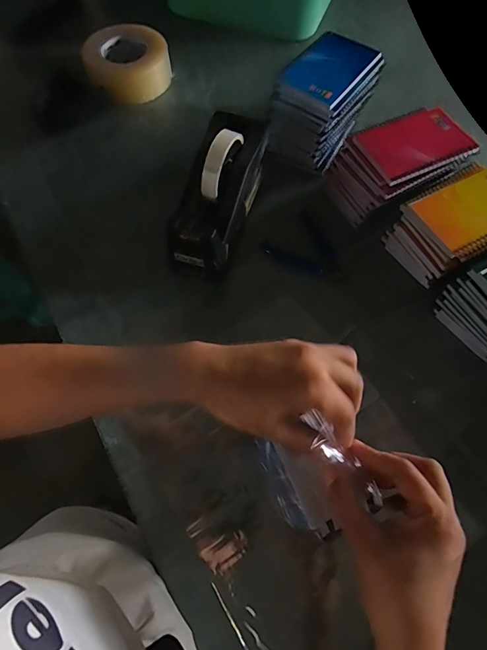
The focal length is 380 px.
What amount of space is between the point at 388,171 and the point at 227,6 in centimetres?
53.9

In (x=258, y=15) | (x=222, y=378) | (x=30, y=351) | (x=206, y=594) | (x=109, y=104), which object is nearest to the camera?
(x=222, y=378)

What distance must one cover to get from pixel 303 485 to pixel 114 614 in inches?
6.91

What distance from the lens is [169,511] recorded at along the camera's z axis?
15.02 inches

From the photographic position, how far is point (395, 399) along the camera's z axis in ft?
1.42

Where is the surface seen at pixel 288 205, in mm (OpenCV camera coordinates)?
(67, -178, 559)

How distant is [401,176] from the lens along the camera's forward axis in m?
0.45

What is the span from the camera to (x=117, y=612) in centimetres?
29.8

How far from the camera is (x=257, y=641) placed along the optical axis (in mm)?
344

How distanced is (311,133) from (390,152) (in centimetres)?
13.8

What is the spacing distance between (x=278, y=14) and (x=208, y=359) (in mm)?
765

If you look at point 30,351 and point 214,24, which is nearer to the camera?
point 30,351

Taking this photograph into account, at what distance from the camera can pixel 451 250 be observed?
16.64 inches

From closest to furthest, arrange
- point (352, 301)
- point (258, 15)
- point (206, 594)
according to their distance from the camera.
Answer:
point (206, 594)
point (352, 301)
point (258, 15)

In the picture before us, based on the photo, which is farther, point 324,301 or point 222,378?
point 324,301

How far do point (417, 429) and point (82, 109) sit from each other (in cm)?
66.4

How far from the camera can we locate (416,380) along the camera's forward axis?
0.45 metres

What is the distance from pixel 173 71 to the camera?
2.190ft

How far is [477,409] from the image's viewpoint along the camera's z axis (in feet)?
1.43

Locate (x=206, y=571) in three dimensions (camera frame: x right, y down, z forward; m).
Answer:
(-0.035, 0.236, 0.360)

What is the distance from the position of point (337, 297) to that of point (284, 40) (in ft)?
1.88

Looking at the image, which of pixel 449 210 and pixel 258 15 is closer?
pixel 449 210

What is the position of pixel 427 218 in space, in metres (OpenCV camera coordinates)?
(0.217, -0.126, 0.443)
